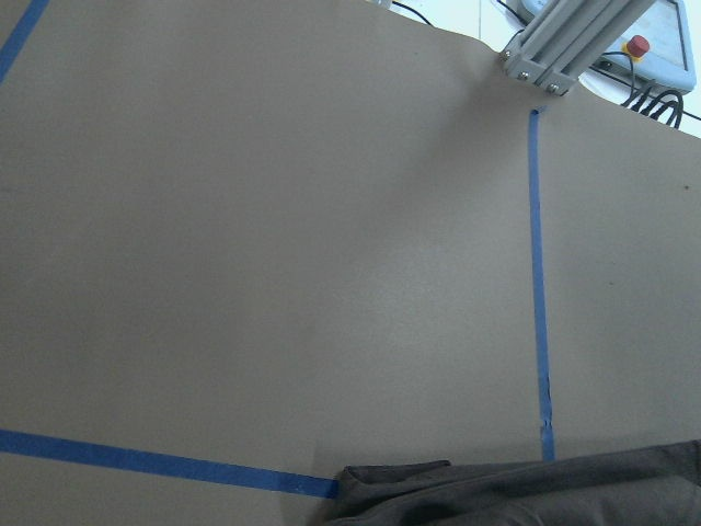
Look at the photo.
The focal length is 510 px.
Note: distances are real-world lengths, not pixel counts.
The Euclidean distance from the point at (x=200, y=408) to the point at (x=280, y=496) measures 6.5 cm.
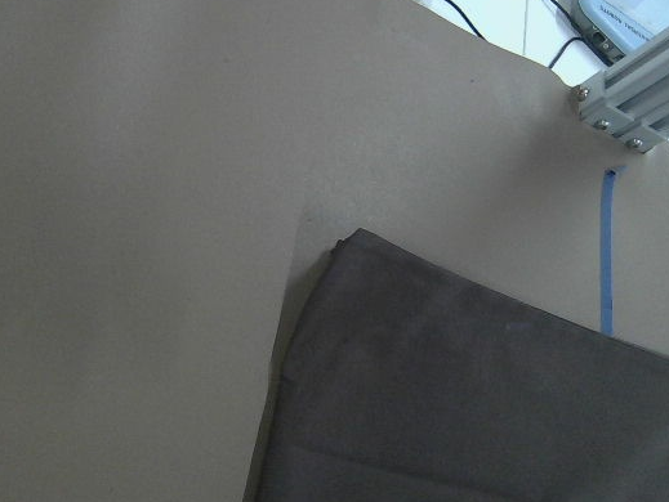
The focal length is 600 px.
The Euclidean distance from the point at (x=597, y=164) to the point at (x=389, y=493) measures 28.4 cm.
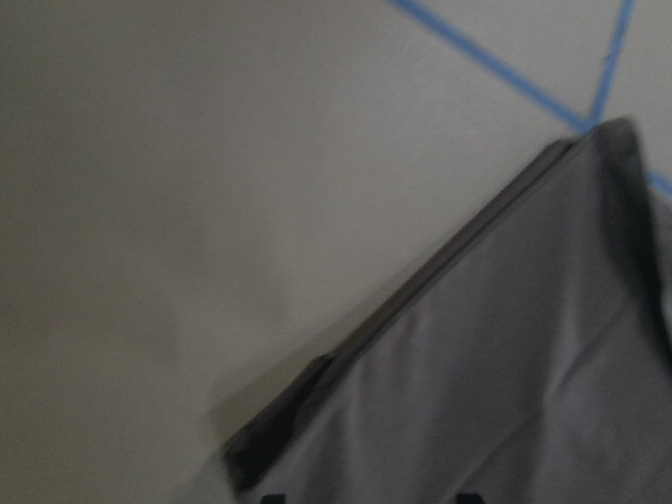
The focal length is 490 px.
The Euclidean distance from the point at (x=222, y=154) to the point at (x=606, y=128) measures 24.8 cm.
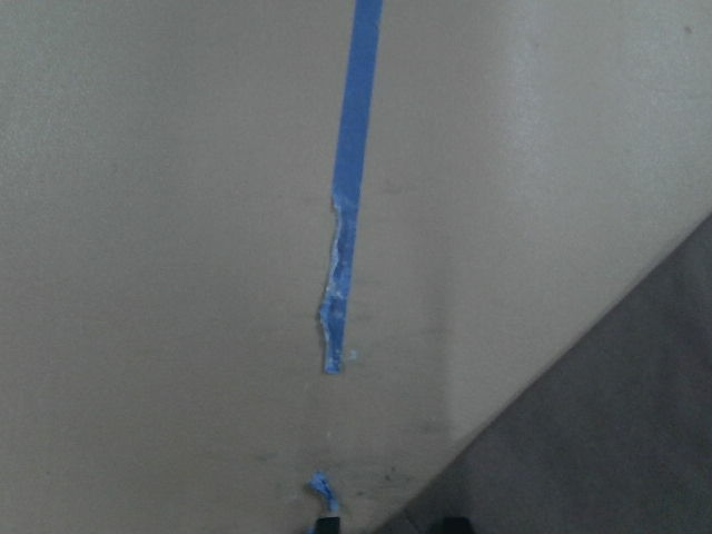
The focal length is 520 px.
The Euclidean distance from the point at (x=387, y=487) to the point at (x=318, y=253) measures 7.8 cm.
